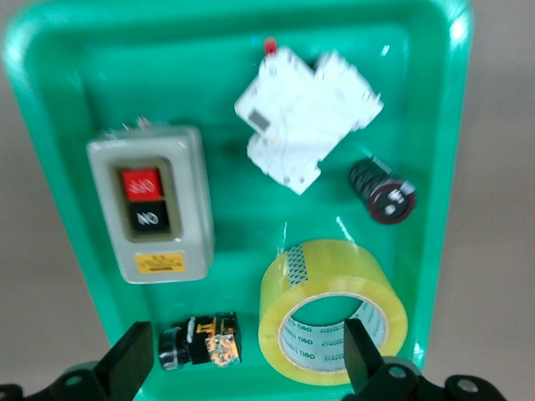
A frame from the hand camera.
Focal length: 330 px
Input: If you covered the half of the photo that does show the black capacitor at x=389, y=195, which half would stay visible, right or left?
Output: Left.
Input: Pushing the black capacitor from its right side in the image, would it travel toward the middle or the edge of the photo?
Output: The middle.
